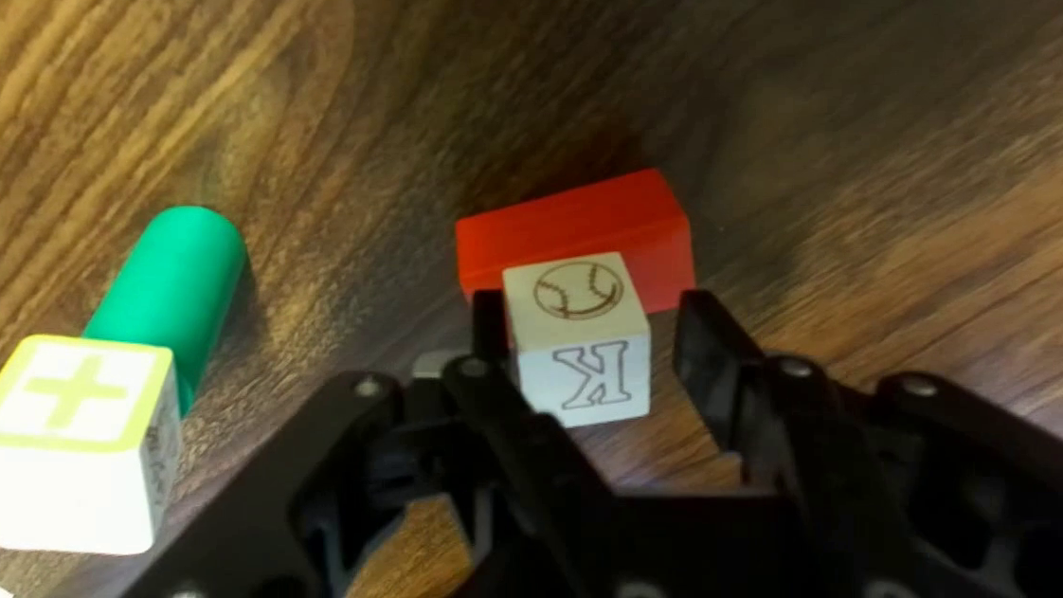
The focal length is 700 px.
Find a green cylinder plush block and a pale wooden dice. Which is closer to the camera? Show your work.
Green cylinder plush block: pixel (176, 280), depth ≈ 17.0 cm
Pale wooden dice: pixel (66, 455), depth ≈ 12.2 cm
Depths: 12.2 < 17.0
Closer to the camera: pale wooden dice
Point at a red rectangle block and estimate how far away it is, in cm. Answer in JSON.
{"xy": [578, 224], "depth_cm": 18.3}
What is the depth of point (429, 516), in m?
0.286
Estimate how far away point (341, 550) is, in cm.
10.2
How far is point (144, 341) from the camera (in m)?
0.151
